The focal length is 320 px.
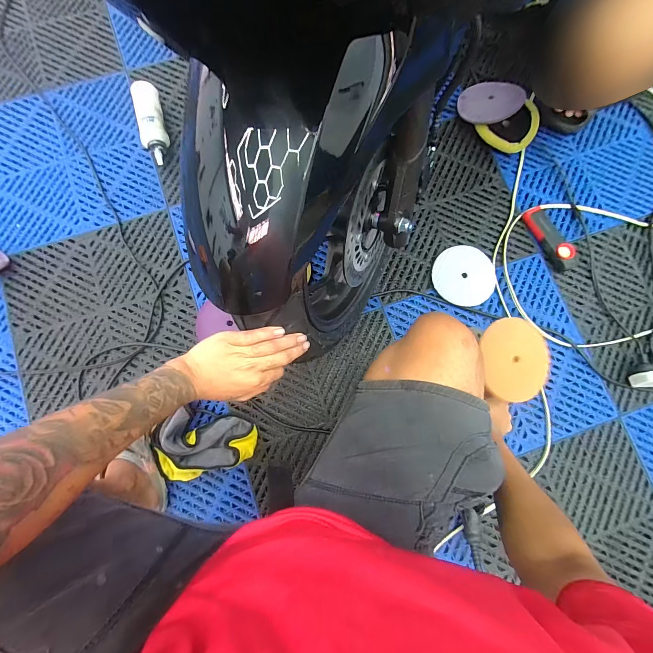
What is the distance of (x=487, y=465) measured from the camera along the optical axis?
0.381m

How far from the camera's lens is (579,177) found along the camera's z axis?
799mm

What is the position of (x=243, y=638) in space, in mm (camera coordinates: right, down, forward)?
(-47, 179, 185)

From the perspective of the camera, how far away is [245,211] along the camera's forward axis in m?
0.316

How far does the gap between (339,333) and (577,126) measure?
809 millimetres

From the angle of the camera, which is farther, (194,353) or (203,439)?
(203,439)

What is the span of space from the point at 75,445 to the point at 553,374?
858 millimetres

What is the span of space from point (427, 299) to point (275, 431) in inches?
18.09

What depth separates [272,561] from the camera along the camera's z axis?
268mm

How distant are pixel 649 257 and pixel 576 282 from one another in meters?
0.178

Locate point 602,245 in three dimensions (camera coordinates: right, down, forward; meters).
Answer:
(0.658, -0.193, 0.770)

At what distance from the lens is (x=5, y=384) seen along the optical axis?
729 millimetres

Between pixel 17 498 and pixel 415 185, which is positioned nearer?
pixel 17 498

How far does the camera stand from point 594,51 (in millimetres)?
705

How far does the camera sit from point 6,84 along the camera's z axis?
82.2 cm

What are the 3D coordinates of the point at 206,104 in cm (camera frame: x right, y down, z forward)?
(-10.1, -18.8, 27.3)

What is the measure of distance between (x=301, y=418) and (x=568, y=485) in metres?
0.589

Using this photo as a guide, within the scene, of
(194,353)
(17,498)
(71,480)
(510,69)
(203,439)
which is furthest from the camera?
(510,69)

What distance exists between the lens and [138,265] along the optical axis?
76.3 cm

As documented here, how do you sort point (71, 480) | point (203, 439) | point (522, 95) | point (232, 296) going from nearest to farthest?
1. point (71, 480)
2. point (232, 296)
3. point (203, 439)
4. point (522, 95)

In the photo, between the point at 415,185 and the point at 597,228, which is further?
the point at 597,228

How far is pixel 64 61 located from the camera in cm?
84.1

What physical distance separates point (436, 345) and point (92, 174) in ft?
2.982
